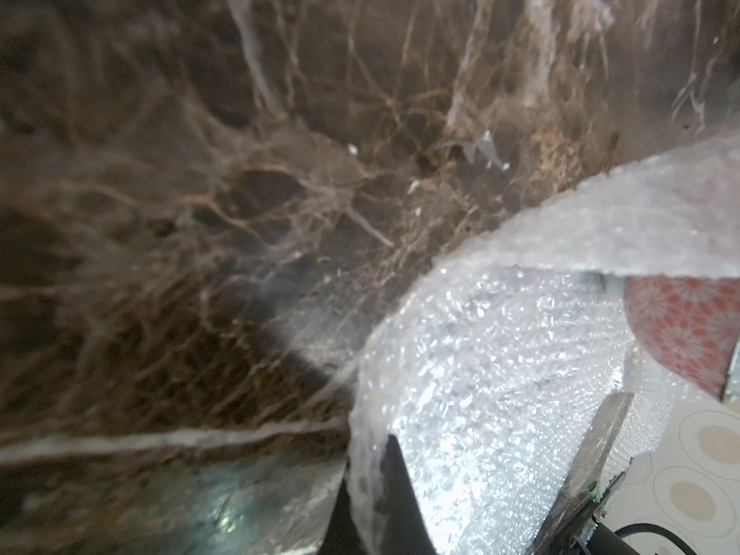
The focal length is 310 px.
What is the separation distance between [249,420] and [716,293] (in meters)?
0.17

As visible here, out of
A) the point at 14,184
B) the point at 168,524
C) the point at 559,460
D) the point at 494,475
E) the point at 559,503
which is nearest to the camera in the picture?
the point at 14,184

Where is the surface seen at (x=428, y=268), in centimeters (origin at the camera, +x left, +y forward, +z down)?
(-1.8, 9.3, -0.2)

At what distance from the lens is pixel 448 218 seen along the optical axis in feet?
0.30

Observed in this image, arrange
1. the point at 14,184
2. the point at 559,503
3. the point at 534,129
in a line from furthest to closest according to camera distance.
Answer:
1. the point at 559,503
2. the point at 534,129
3. the point at 14,184

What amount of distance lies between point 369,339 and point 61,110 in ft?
0.23

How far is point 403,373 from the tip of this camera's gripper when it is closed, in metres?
0.02

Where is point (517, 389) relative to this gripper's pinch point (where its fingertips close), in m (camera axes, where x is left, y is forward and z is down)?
(-0.072, 0.057, 0.001)

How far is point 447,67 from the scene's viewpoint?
0.08m

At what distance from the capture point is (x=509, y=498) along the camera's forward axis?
0.640 ft

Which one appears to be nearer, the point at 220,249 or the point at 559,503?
the point at 220,249

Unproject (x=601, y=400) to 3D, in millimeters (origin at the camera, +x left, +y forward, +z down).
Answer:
(-199, 266, 99)

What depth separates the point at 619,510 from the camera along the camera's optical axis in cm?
63.6

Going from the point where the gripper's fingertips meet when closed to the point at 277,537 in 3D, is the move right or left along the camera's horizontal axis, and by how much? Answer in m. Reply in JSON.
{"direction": "left", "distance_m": 0.027}

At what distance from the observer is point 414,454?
4.46 inches

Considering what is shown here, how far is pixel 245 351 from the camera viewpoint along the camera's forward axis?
6.7cm

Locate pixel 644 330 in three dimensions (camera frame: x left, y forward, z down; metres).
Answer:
(-0.130, 0.146, 0.023)

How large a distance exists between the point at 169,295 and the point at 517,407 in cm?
16.3

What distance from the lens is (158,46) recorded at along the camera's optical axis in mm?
45

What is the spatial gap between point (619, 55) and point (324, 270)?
144 millimetres

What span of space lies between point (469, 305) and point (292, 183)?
7.5 cm

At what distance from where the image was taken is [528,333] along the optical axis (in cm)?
14.1

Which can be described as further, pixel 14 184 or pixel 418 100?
pixel 418 100

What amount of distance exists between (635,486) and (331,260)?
867 mm

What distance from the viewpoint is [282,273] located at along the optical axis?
0.218ft

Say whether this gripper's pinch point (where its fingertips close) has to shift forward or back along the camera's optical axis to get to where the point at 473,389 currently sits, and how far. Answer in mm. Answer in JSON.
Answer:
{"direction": "forward", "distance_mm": 31}

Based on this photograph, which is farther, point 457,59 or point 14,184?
point 457,59
